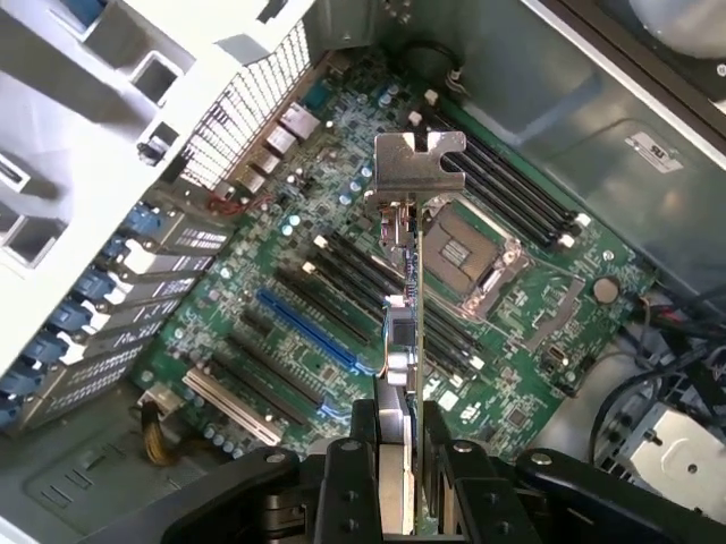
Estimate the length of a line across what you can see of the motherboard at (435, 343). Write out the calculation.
Real span ≈ 28.8 cm
Edges: (244, 212), (547, 420)
Span in pixels = √((547 - 244)² + (420 - 212)²) = 368 px
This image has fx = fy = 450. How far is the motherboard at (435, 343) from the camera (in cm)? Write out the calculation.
Depth = focal length × real span / span in pixels = 450 × 28.8 / 368 = 35.2 cm
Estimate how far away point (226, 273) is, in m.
0.34
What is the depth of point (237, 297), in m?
0.34
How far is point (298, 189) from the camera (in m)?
0.34
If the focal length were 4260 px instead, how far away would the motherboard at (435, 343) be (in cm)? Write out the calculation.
Depth = focal length × real span / span in pixels = 4260 × 28.8 / 368 = 333.4 cm
